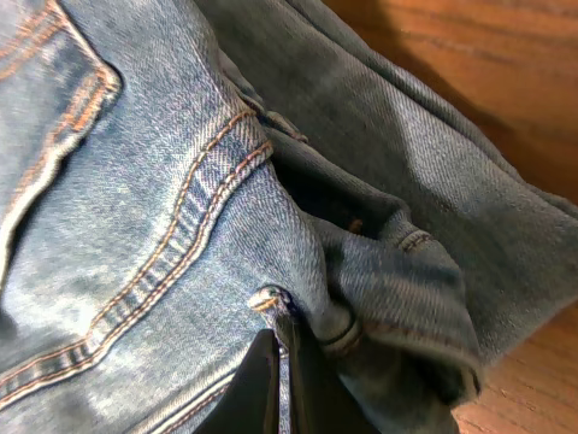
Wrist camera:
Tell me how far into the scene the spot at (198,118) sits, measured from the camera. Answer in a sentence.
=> Seen from the camera, the spot at (198,118) lies at a depth of 0.122 meters.
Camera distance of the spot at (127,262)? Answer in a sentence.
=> Looking through the camera, the spot at (127,262) is about 0.143 meters away.
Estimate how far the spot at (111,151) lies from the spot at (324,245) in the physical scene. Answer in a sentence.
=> Measured point to point, the spot at (324,245) and the spot at (111,151) are 0.090 meters apart.
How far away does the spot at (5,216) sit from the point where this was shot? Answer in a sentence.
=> Measured from the camera, the spot at (5,216) is 0.175 meters away.
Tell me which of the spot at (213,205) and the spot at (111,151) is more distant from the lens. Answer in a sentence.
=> Between the spot at (213,205) and the spot at (111,151), the one lying at greater depth is the spot at (111,151).
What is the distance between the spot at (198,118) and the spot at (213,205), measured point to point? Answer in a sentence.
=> The segment joining the spot at (198,118) and the spot at (213,205) has a length of 0.028 meters.
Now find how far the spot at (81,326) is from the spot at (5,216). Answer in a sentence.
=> The actual distance between the spot at (5,216) and the spot at (81,326) is close to 0.066 meters.
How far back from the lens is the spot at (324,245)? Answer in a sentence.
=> The spot at (324,245) is at a depth of 0.106 meters.
